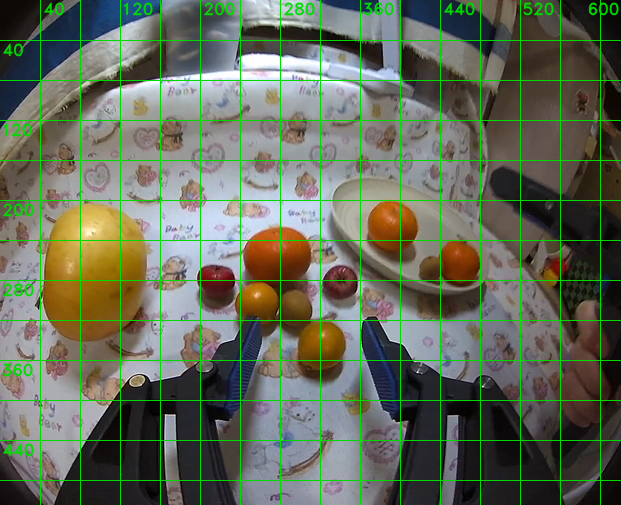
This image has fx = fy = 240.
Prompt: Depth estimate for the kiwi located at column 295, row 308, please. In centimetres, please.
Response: Somewhere near 14.8 centimetres.

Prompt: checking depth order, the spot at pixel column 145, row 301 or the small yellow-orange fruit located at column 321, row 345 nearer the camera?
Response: That's the small yellow-orange fruit located at column 321, row 345.

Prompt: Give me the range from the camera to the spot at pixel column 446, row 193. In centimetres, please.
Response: 33.3 centimetres or so.

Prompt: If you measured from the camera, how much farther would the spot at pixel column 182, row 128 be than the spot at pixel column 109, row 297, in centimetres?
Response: That's about 8.9 centimetres.

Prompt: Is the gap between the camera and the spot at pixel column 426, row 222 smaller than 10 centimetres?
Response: Nope.

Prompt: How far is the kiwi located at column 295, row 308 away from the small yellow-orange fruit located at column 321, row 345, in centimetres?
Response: approx 3.1 centimetres

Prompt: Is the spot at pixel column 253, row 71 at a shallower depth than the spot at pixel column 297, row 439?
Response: Nope.

